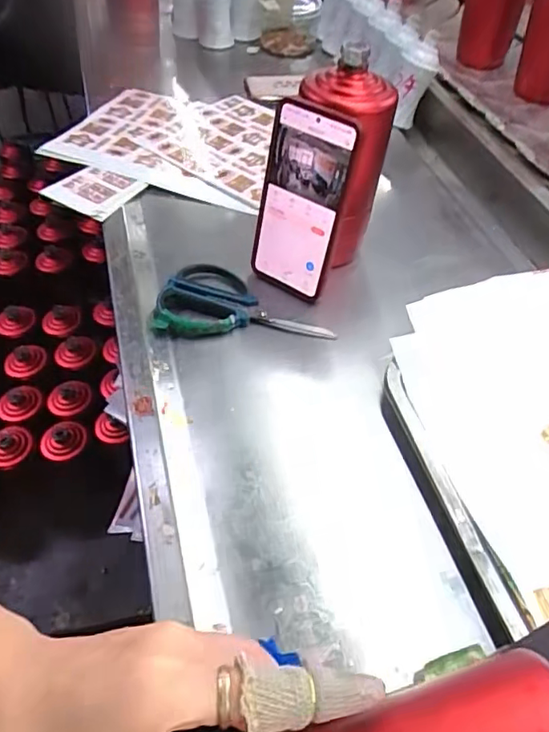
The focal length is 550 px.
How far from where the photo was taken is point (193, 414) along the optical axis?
0.440 metres

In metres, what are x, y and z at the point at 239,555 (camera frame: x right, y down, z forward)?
(-0.024, 0.128, 0.374)

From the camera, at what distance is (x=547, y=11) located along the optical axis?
28.52 inches

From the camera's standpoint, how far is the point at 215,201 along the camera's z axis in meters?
0.650

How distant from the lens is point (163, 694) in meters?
0.203

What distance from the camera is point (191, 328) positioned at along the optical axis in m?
0.499

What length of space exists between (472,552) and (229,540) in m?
0.163

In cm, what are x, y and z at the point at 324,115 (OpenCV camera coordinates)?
(4.1, -20.6, 45.2)

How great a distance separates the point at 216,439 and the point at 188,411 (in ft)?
0.115

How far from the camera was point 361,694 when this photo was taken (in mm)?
214

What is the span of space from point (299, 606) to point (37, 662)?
174 mm

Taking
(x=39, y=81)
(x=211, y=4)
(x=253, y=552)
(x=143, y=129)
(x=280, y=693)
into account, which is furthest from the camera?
(x=39, y=81)

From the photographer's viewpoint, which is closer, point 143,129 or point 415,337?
point 415,337

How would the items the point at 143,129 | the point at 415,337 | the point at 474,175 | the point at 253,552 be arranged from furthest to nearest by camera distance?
1. the point at 474,175
2. the point at 143,129
3. the point at 415,337
4. the point at 253,552

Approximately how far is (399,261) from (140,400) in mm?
326

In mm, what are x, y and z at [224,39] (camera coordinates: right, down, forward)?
(-95, -610, 1027)

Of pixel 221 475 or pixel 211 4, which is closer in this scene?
pixel 221 475

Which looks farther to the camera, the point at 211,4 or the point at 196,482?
the point at 211,4

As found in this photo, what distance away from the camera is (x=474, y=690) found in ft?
0.731

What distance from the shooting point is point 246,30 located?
1018mm

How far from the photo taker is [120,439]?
93.6cm

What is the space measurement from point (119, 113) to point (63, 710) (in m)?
0.739

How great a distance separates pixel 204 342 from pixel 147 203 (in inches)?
9.42
